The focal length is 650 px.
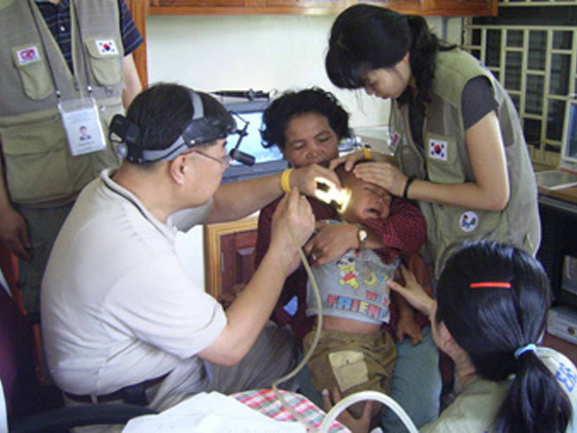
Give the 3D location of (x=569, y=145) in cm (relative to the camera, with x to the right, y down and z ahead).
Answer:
(132, -33, 308)

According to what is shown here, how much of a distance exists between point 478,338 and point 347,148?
5.92 ft

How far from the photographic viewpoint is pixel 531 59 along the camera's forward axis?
3646mm

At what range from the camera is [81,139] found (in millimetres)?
2026

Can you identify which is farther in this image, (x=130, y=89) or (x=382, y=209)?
(x=130, y=89)

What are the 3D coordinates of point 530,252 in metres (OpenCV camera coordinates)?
(0.69, 0.10, 1.86)

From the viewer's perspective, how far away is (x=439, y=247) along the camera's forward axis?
185 cm

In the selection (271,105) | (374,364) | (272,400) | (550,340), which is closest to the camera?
(272,400)

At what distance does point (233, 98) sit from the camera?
3007 mm

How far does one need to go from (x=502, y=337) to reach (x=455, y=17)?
3161 millimetres

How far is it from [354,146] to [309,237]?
4.79 ft

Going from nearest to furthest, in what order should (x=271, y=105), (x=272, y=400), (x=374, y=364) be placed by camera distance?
(x=272, y=400)
(x=374, y=364)
(x=271, y=105)

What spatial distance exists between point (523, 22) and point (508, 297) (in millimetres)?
2896

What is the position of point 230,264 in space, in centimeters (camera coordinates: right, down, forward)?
(-29, 24, 325)

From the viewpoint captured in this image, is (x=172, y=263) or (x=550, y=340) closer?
(x=172, y=263)

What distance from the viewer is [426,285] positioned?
192cm

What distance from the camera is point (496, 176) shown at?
1658 mm

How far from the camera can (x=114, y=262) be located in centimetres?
131

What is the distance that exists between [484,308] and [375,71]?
2.32 feet

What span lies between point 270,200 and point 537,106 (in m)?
2.32

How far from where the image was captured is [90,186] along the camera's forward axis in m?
1.50

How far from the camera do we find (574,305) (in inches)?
124
